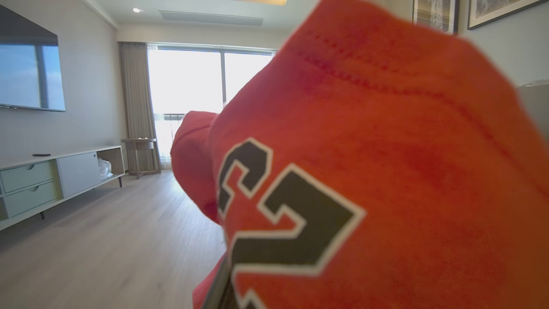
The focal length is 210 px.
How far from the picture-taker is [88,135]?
87.56 inches

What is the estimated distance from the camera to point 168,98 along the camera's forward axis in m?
3.42

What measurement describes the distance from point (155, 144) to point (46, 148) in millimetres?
1278

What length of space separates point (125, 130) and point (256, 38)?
2.35 m

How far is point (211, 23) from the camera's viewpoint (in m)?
3.09

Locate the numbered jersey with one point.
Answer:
(408, 128)

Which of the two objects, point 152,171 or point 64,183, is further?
point 152,171

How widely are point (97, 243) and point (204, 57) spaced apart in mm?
3074

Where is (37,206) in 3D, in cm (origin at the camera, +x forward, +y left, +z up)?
(129.3, 152.9, -34.3)

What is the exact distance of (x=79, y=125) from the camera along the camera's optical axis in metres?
2.11

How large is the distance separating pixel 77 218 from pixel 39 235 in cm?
27.2

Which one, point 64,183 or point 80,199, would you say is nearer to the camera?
point 64,183

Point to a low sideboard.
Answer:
[55, 175]

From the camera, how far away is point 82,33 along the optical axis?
222.8cm

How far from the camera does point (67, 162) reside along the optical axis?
1523mm

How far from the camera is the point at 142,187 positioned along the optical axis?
2.30 m

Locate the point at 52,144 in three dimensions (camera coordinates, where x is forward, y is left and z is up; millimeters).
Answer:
(1761, 1927, 77)

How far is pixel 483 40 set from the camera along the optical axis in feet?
3.88

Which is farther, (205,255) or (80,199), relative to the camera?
(80,199)
